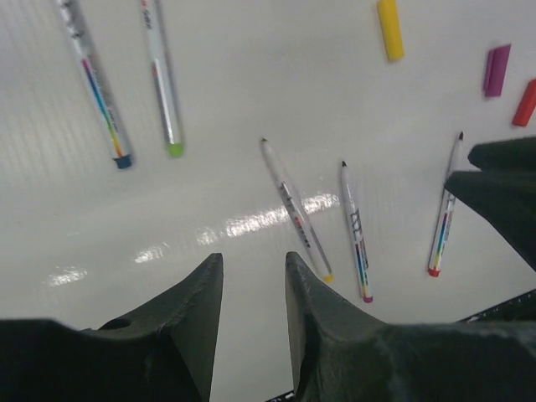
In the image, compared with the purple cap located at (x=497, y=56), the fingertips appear lower.
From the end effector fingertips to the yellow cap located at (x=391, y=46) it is 7.5 inches.
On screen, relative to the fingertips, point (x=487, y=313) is lower.
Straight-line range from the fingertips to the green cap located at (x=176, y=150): 4.0 inches.
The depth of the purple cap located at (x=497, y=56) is 10.4 inches.
